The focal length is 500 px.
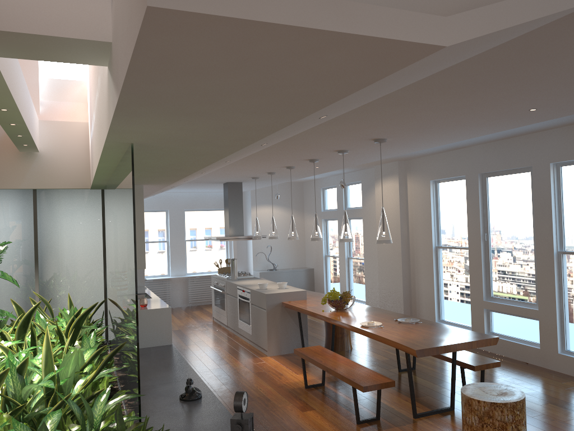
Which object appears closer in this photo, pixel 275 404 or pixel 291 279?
pixel 275 404

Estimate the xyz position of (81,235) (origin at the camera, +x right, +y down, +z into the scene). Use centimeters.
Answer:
(-255, 25, 617)

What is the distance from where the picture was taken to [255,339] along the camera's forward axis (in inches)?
278

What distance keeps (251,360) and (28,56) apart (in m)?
4.94

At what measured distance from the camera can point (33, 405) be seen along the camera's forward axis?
9.74 feet

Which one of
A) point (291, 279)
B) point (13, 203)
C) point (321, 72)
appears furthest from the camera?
point (291, 279)

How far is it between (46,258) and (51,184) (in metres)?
0.90

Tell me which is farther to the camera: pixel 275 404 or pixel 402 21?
pixel 275 404

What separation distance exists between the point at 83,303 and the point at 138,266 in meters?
1.01

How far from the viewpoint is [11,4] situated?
2.04 metres

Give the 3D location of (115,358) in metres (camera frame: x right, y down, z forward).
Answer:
(-1.67, 1.39, 4.84)

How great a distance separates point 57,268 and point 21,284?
427 mm

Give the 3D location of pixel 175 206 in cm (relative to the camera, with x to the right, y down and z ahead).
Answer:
(-247, -21, 1102)

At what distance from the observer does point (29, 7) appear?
207 centimetres

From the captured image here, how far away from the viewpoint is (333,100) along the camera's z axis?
83.2 inches

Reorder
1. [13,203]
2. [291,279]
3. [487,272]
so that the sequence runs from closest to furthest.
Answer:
[13,203]
[487,272]
[291,279]

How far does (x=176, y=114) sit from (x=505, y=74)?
5.86ft

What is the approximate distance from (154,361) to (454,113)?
378cm

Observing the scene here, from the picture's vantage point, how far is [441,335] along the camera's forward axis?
14.6ft

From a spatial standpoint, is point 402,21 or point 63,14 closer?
point 402,21

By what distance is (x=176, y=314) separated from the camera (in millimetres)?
10061

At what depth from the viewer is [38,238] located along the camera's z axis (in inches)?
235

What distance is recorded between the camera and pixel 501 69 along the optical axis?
262cm
